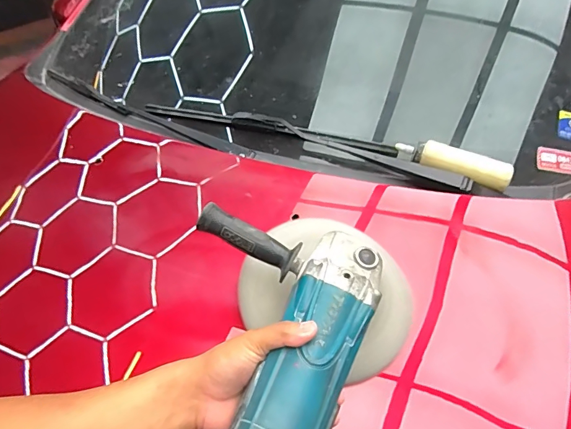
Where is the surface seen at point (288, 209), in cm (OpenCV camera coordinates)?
(0.5, -0.8, 66.5)

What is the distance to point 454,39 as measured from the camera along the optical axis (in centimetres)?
173.2

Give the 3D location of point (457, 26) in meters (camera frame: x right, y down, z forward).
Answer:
(0.736, -0.802, 1.711)

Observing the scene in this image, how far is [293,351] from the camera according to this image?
36.5cm

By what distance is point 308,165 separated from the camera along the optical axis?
2.489ft

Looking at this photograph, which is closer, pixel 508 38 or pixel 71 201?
pixel 508 38

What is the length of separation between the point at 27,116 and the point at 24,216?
1.324 metres

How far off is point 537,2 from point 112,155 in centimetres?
198.8

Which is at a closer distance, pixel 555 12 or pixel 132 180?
pixel 555 12

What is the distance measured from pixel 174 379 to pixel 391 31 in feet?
5.673

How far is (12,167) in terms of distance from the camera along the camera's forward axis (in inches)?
52.81

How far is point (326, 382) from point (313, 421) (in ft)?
0.112

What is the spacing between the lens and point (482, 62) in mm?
1714

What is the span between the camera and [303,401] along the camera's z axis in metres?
0.345

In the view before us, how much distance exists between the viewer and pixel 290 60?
874 mm

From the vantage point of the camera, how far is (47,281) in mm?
1588

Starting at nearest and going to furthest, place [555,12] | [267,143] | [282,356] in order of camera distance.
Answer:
[282,356]
[267,143]
[555,12]

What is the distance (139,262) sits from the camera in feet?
5.359

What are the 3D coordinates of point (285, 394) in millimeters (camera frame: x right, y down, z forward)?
(0, 156, 346)

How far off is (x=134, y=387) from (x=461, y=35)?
1868 millimetres

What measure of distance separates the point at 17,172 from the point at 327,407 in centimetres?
142.3

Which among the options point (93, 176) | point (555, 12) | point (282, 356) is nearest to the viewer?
point (282, 356)
